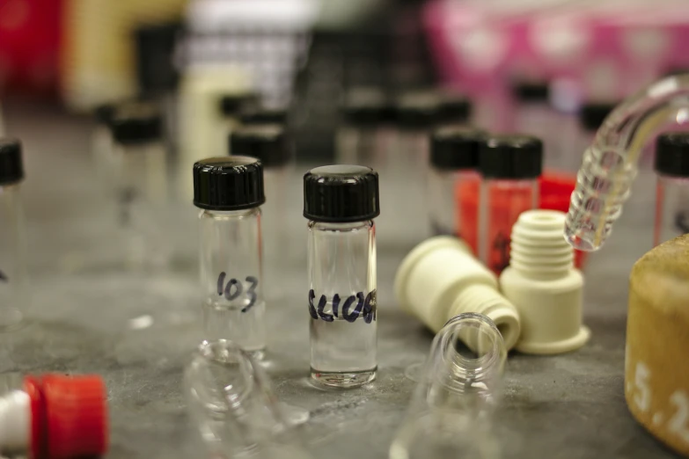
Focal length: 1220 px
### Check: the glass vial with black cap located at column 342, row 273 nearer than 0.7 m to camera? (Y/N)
Y.

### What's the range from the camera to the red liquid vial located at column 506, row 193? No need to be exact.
0.32 m.

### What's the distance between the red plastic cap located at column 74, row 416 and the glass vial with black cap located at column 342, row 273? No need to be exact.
0.07 m.

